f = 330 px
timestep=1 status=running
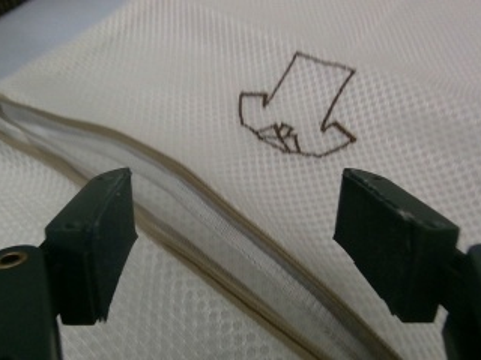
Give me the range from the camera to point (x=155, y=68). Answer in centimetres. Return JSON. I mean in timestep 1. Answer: {"result_cm": 19.0}
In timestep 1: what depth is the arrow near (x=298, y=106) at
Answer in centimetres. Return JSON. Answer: {"result_cm": 17.3}
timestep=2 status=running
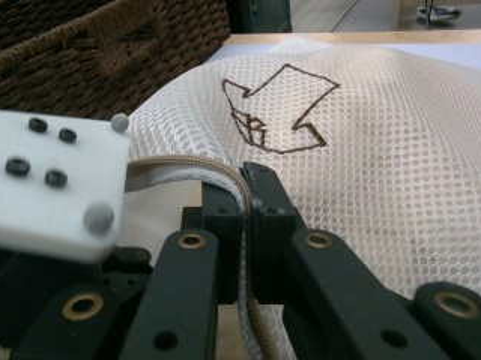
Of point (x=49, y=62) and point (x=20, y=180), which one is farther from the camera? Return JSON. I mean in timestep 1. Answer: {"result": "point (x=49, y=62)"}
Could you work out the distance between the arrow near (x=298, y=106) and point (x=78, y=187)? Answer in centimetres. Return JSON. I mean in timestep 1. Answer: {"result_cm": 11.6}
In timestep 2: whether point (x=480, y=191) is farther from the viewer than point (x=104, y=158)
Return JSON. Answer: {"result": true}
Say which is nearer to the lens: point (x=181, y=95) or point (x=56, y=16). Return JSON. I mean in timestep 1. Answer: {"result": "point (x=181, y=95)"}
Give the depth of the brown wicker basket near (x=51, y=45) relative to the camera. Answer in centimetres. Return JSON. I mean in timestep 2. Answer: {"result_cm": 23.8}
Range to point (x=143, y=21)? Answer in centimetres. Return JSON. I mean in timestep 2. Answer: {"result_cm": 31.3}
